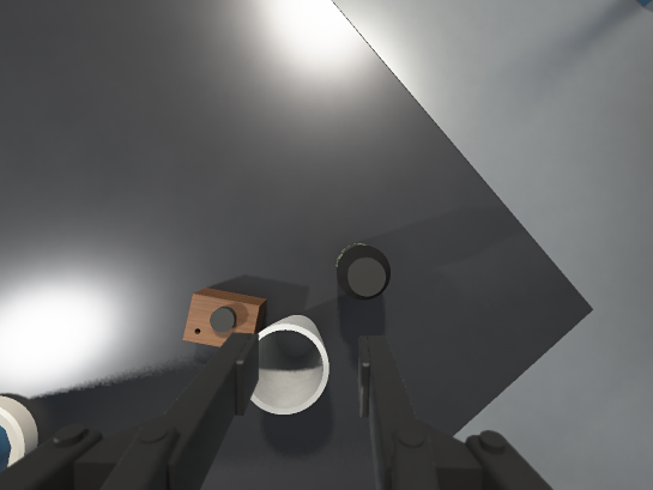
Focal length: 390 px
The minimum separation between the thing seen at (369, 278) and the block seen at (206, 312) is 8.0 centimetres.
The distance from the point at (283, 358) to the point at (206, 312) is 9.0 centimetres.
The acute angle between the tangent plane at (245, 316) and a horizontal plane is 0 deg.
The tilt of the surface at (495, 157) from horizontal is 0 deg.
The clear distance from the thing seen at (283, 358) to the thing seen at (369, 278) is 4.2 centimetres.
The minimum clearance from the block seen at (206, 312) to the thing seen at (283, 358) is 1.0 centimetres.
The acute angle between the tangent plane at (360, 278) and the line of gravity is 90 deg.
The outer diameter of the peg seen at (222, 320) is 2.3 centimetres.
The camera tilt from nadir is 2 deg.
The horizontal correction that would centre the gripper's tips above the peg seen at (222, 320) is 10.6 centimetres.
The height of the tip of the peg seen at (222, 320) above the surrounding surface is 0.9 centimetres.
